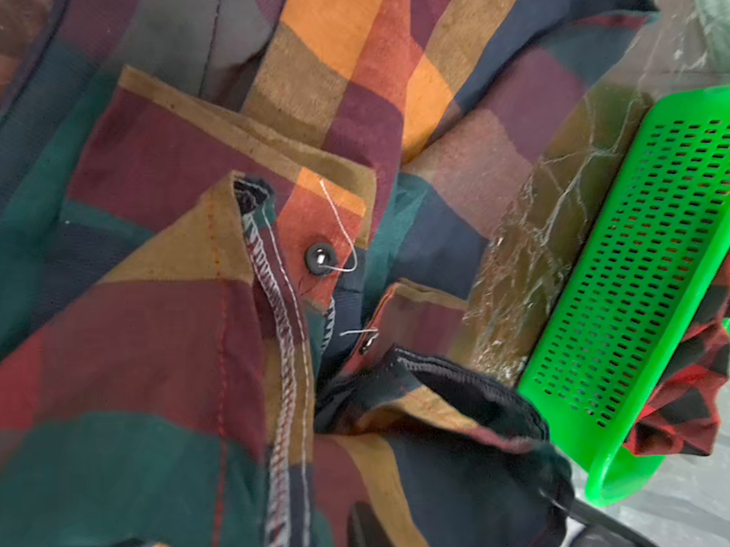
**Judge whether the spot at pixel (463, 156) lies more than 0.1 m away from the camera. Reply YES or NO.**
YES

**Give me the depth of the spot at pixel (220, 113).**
0.139 m

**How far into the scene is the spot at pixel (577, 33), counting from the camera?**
0.286 m

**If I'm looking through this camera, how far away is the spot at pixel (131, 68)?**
0.121 m

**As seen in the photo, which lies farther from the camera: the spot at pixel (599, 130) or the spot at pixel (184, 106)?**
The spot at pixel (599, 130)

